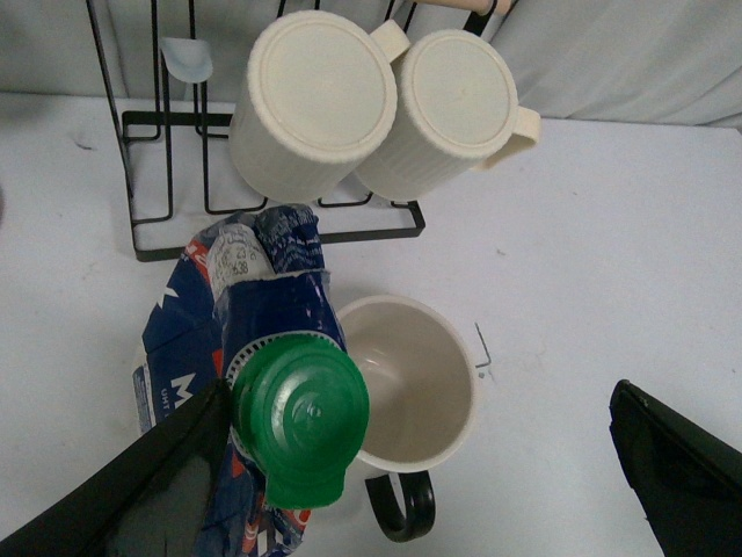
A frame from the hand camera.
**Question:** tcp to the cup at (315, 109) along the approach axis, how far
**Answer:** I'd say 15.4 centimetres.

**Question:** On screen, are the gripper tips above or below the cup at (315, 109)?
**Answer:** In the photo, the gripper tips are below the cup at (315, 109).

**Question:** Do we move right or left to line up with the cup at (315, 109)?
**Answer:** For the cup at (315, 109), it's left.

